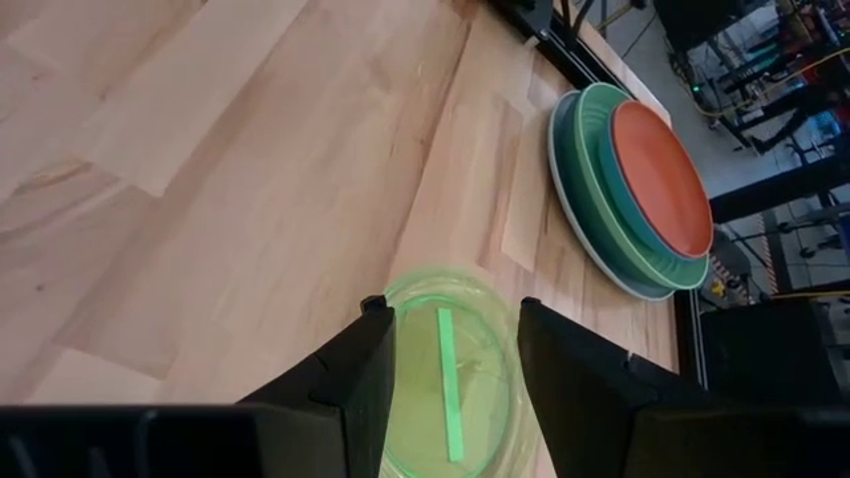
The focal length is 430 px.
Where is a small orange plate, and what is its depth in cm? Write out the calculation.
Pixel: (656, 166)
Edge pixels: (624, 103), (700, 255)
Size in pixels = √((700 - 624)² + (255 - 103)²) = 170 px
Actual size ≈ 19.0 cm
Depth = focal length · actual size / size in pixels = 430 · 19.0 / 170 = 48.1 cm
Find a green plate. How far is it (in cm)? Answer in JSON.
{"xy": [668, 271], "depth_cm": 44.4}
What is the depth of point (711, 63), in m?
4.226
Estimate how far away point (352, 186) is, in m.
0.295
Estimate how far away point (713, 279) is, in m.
2.793
